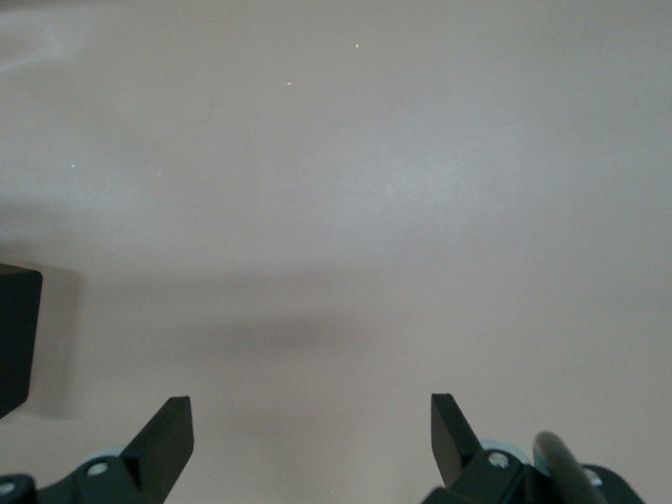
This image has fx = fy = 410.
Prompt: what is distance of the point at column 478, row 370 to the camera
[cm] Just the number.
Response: 62.8

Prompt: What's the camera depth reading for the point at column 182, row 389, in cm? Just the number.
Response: 65.6

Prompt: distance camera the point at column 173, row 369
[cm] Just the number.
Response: 65.4

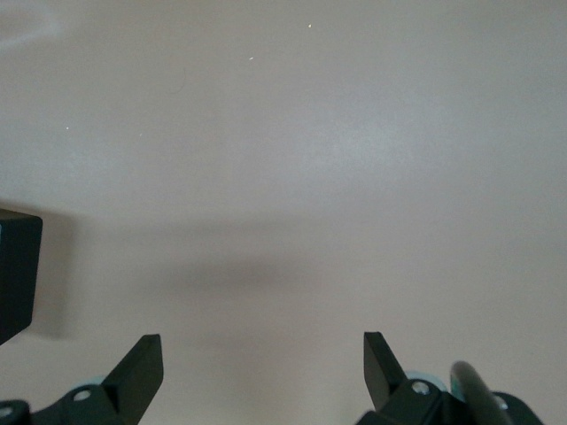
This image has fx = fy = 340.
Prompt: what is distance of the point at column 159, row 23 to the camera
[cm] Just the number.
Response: 59.6

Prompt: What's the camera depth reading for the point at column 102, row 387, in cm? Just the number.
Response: 11.3

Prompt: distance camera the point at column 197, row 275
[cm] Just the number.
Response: 64.6

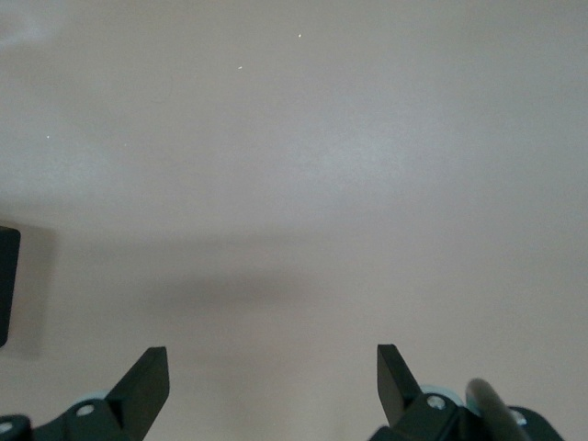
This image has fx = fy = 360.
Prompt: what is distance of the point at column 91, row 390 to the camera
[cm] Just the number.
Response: 67.1

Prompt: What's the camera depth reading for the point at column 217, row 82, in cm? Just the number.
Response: 60.6

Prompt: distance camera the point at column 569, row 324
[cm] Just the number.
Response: 63.0

